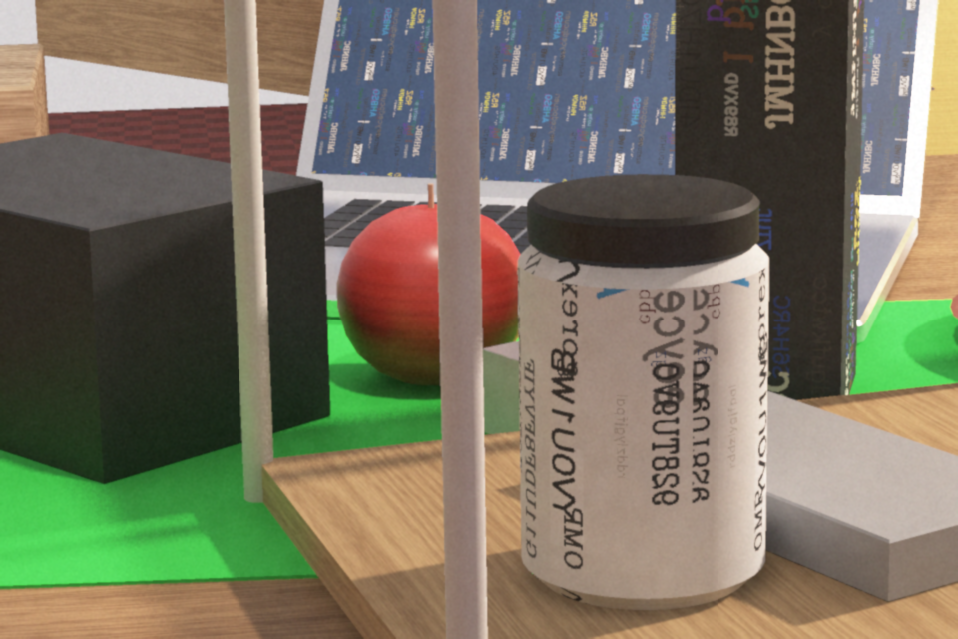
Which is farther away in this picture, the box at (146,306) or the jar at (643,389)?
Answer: Depth comparison of the box at (146,306) and the jar at (643,389): the farther is the box.
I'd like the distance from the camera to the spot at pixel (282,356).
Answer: Seen from the camera, the spot at pixel (282,356) lies at a depth of 99.9 cm.
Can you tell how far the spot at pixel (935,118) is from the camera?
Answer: The estimated depth of the spot at pixel (935,118) from the camera is 237.6 cm.
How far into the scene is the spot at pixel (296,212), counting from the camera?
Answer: In camera coordinates, the spot at pixel (296,212) has a depth of 99.1 cm.
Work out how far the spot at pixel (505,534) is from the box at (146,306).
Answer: The Euclidean distance from the spot at pixel (505,534) to the box at (146,306) measures 18.7 cm.
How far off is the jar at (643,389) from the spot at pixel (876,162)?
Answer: The spot at pixel (876,162) and the jar at (643,389) sit about 62.3 cm from each other.
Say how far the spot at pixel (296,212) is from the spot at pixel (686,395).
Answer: The distance of the spot at pixel (296,212) from the spot at pixel (686,395) is about 28.6 cm.
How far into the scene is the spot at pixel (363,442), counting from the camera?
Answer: Seen from the camera, the spot at pixel (363,442) lies at a depth of 98.9 cm.
